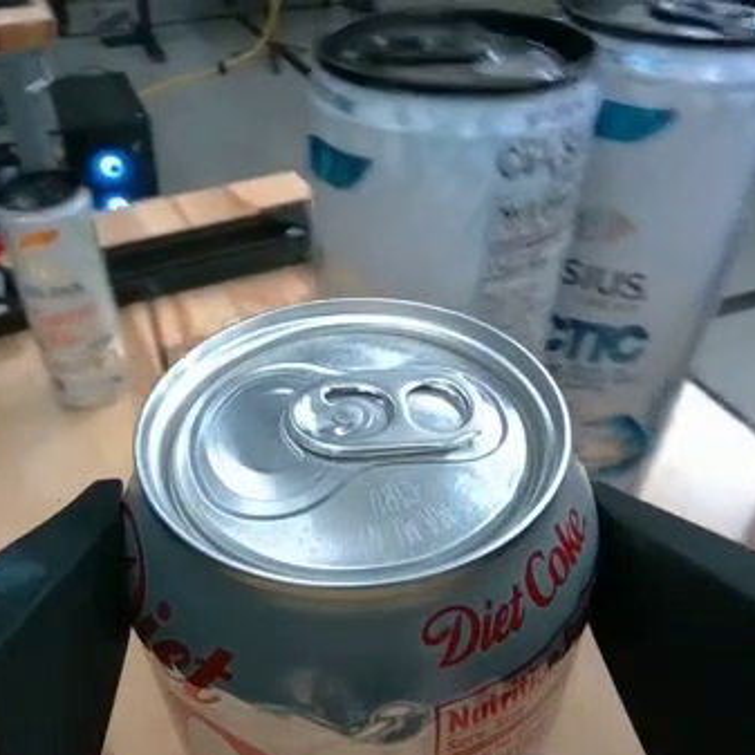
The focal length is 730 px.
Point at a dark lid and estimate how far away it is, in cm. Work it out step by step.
Position in the image: (453, 50)
Opposite edges: (317, 51), (592, 51)
Size in pixels = 592 − 317 = 275 px
Actual size ≈ 5.2 cm
Distance = focal length × actual size / size in pixels = 730 × 5.2 / 275 = 13.8 cm
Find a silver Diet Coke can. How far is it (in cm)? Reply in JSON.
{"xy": [359, 538], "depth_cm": 7.7}
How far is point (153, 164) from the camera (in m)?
1.95
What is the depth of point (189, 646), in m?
0.08
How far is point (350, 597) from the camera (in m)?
0.07
